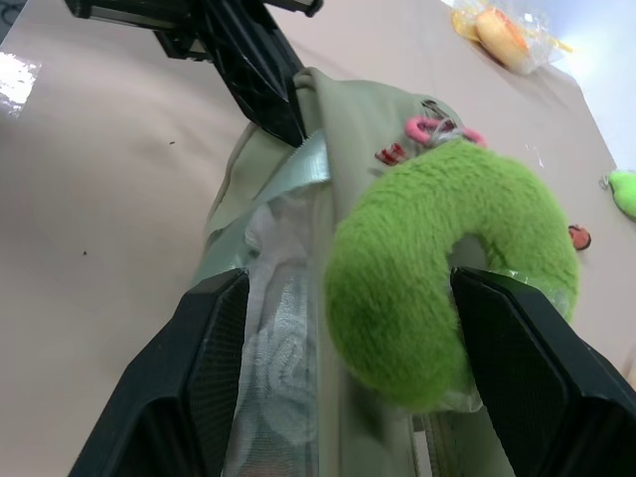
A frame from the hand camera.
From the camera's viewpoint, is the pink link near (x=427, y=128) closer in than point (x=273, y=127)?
yep
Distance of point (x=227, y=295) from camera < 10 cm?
yep
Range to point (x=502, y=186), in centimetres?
around 9.0 cm
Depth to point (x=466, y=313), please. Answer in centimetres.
around 9.2 cm
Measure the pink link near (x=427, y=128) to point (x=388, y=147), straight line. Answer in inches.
around 0.6 in
